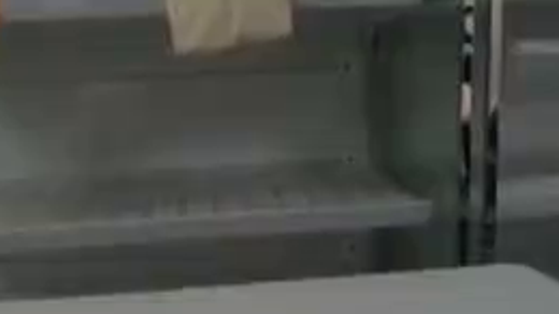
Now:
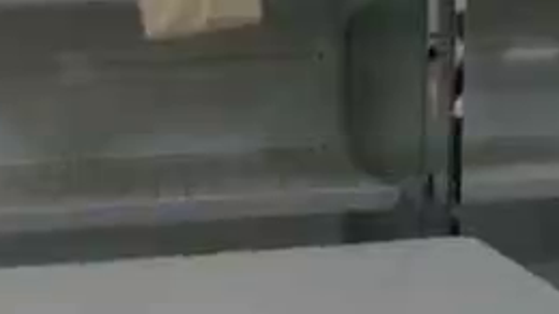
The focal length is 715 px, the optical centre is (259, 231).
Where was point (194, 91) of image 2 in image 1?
[220, 104]
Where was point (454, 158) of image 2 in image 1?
[489, 171]
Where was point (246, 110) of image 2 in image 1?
[272, 123]
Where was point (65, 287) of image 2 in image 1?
out of view
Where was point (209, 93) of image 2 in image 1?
[235, 106]
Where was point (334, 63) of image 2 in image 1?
[360, 75]
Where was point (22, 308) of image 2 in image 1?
out of view
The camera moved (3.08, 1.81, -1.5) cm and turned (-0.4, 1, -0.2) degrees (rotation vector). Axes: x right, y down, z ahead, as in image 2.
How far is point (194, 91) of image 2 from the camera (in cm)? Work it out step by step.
Match in image 1: (220, 104)
Lens distortion: small
With the camera's turn undone = (220, 104) rotated by (0.4, -1, 0.2) degrees = (208, 99)
Disparity in x = 208 - 194 = 14 px
Pixels from centre = 208 - 259 = -51 px
Depth = (focal length * move right - pixels from centre * move ahead) / disparity = (715 * 3.08 - (-51) * (-1.5)) / 14 = (2202.2 - 76.5) / 14 = 2125.7 / 14 = 151.8 cm
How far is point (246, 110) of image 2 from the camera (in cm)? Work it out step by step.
Match in image 1: (272, 123)
Lens distortion: small
With the camera's turn undone = (272, 123) rotated by (0.4, -1, 0.2) degrees = (260, 118)
Disparity in x = 260 - 246 = 14 px
Pixels from centre = 260 - 259 = 1 px
Depth = (focal length * move right - pixels from centre * move ahead) / disparity = (715 * 3.08 - 1 * (-1.5)) / 14 = (2202.2 - (-1.5)) / 14 = 2203.7 / 14 = 157.4 cm
